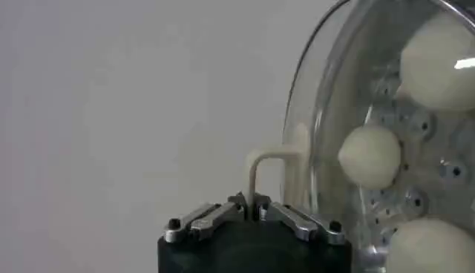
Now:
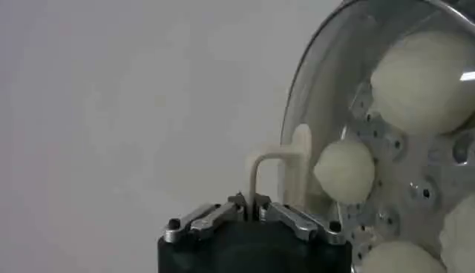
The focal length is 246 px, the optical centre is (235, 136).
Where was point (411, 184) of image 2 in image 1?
[442, 161]
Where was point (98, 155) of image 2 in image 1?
[121, 147]
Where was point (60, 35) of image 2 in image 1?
[89, 31]
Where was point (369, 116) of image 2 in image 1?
[394, 101]
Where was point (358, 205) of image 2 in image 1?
[382, 190]
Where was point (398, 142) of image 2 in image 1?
[425, 123]
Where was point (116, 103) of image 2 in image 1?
[140, 96]
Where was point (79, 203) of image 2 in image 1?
[102, 193]
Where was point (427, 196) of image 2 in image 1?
[457, 174]
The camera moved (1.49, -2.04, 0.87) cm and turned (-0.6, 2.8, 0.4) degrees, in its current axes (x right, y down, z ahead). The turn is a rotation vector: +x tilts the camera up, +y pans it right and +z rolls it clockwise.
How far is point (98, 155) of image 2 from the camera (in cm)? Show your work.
Same point in image 1: (121, 147)
Lens distortion: small
Without the rotation = (121, 147) rotated by (0.6, -2.8, -0.4) degrees = (106, 146)
Disparity in y = 146 - 155 = -9 px, too small to triangulate
Depth by eye ≈ 52.3 cm
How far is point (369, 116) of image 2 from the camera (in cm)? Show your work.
Same point in image 1: (394, 101)
Lens distortion: small
Without the rotation = (394, 101) rotated by (0.6, -2.8, -0.4) degrees = (377, 98)
Disparity in y = 98 - 116 = -18 px
Pixels from centre = 98 - 136 = -38 px
Depth = (focal length × move down - pixels from centre × move ahead) / disparity = (246 × (-2.04) - (-38) × 0.87) / (-18) = (-501.84 - (-33.06)) / (-18) = -468.78 / (-18) = 26.0 cm
